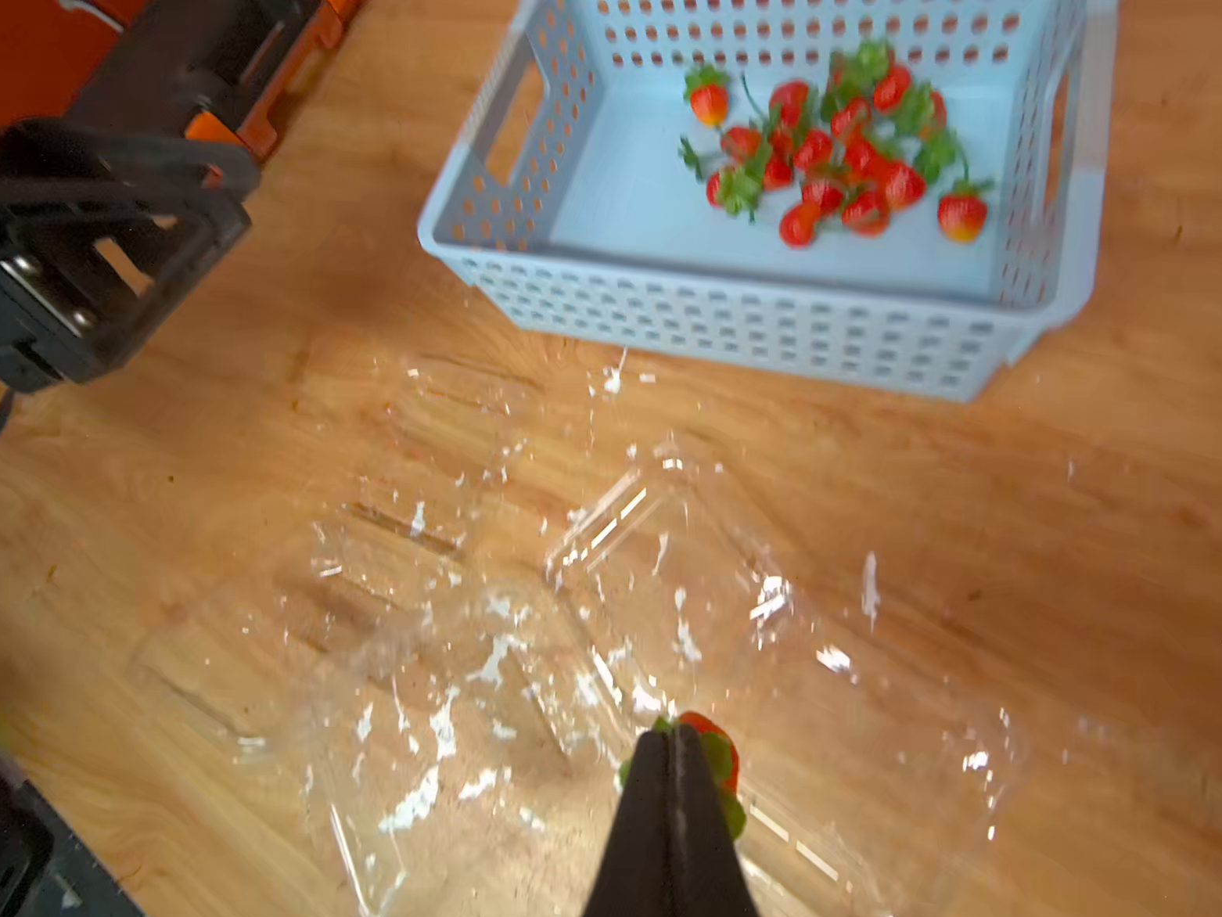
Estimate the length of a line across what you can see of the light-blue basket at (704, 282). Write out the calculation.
Actual size ≈ 30.0 cm
Edges: (428, 200), (1101, 200)
Size in the image = 1101 − 428 = 673 px
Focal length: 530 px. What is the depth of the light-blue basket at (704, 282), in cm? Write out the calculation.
Depth = focal length × actual size ÷ size in the image = 530 × 30.0 ÷ 673 = 23.6 cm
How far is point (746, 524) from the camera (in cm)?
26.9
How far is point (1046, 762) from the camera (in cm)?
21.0
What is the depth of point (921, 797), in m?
0.216
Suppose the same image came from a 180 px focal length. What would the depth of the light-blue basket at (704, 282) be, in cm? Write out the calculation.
Depth = focal length × actual size ÷ size in the image = 180 × 30.0 ÷ 673 = 8.0 cm
